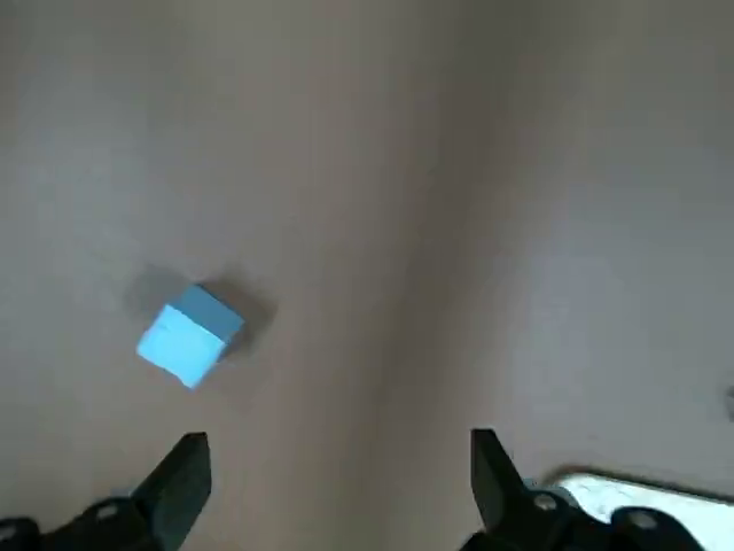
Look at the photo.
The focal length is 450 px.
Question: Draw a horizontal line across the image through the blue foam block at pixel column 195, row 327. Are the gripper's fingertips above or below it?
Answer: Below.

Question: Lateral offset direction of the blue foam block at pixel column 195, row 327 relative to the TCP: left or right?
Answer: Left.

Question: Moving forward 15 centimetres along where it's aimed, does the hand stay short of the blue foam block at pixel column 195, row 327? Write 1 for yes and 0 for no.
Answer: 1

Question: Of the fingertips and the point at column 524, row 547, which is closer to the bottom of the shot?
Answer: The point at column 524, row 547.

